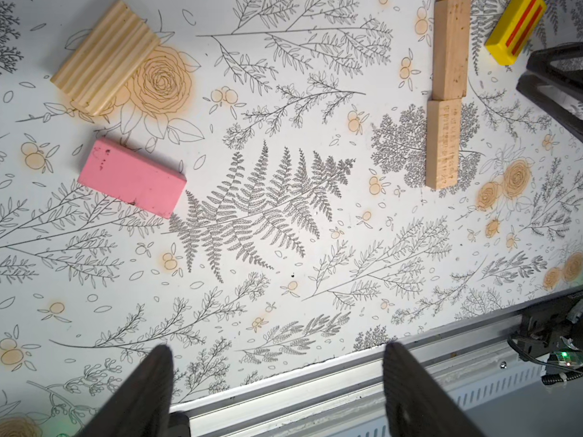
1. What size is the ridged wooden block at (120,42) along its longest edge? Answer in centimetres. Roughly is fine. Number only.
6
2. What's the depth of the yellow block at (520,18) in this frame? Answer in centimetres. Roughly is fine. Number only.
28
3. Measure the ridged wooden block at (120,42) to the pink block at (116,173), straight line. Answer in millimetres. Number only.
74
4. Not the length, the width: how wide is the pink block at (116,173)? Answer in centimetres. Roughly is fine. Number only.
3
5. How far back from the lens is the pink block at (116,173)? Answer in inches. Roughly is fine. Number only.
8
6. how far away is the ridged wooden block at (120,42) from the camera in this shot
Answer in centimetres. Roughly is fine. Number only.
19
